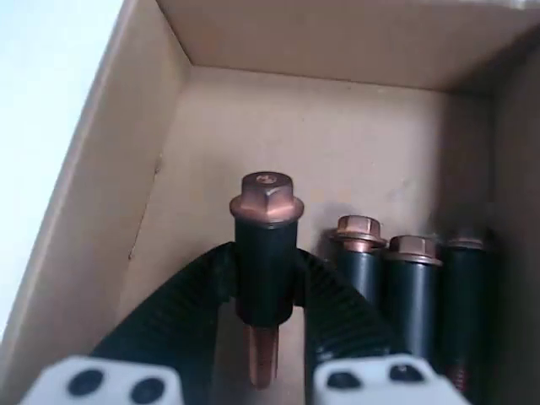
In camera terms, the target is the copper bolt seen at (359, 232): what left/right, up/down and forward/back move should the box seen at (394, 107) make to get there? -> 2 cm to the left; 5 cm down; 3 cm back
Assess: is the copper bolt too wide for a finger spread of 4 cm? -> no
